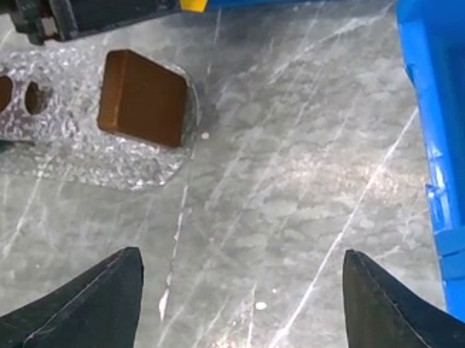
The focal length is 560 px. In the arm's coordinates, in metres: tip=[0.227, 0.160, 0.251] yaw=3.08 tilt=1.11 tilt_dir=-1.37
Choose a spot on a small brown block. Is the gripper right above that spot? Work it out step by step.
Small brown block: pixel (142, 95)
Spot straight below the gripper: (432, 278)
Gap right in the picture ≈ -0.189 m
Gap up in the picture ≈ 0.134 m
Picture right, in the arm's axes = (cos(yaw), sin(yaw)) = (cos(3.08), sin(3.08)) = (-0.998, 0.062)
Picture up, in the arm's axes = (-sin(yaw), cos(yaw)) = (-0.062, -0.998)
Move = gap right × picture right + gap up × picture up = -0.189 × (-0.998, 0.062) + 0.134 × (-0.062, -0.998) = (0.180, -0.145) m
Goal = tip + move = (0.227, 0.160) + (0.180, -0.145) = (0.407, 0.015) m
Length of the move = √(0.180² + (-0.145)²) = 0.231 m
Lined up (within 0.02 m)? 0.231 ≥ 0.02, so no
